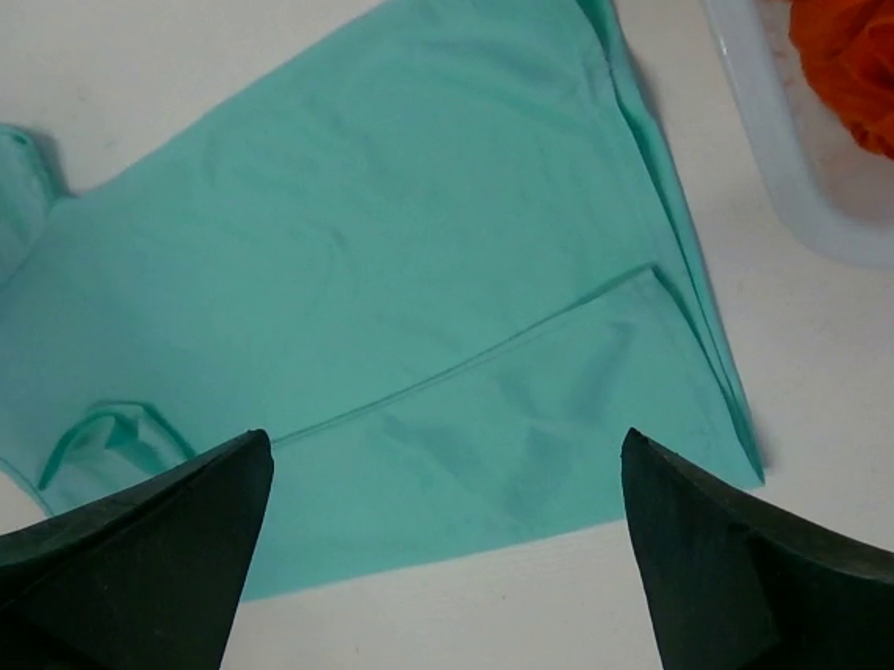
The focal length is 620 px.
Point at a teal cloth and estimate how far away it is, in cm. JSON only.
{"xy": [412, 260], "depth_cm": 36.2}
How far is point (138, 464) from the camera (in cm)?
46.6
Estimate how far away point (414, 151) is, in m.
0.339
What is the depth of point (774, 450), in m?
0.336
